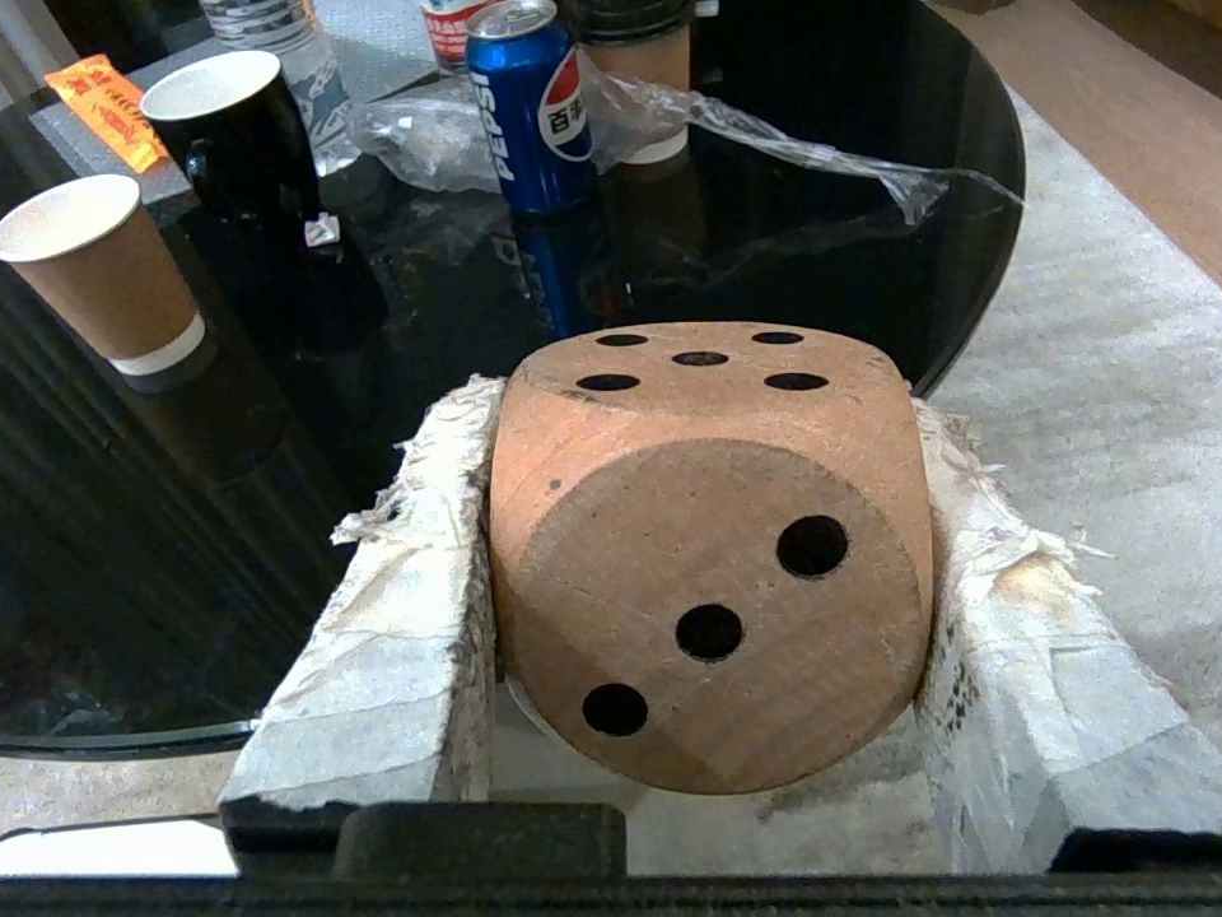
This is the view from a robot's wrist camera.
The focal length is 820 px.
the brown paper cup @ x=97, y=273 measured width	7 centimetres
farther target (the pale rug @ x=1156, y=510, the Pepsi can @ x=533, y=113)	the pale rug
